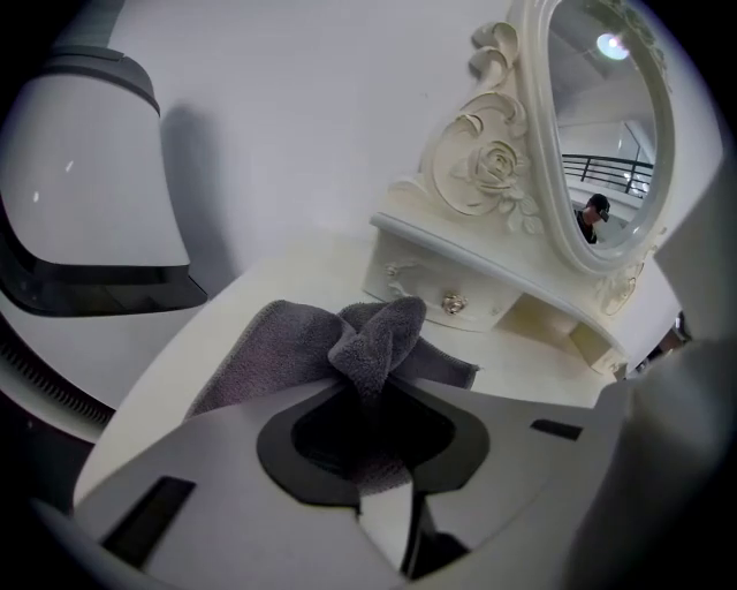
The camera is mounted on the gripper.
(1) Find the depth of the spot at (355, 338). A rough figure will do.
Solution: 101 millimetres
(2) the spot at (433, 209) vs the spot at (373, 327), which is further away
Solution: The spot at (433, 209)
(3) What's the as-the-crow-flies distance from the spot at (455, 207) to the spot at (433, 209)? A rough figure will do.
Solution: 31 millimetres
